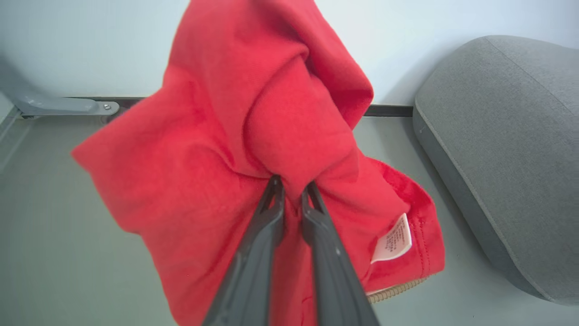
From the lens, the point at (182,132) is about 9.8 cm away.
From the lens, the point at (91,70) is about 45.4 cm away.
From the lens, the point at (119,81) is about 48.8 cm away.
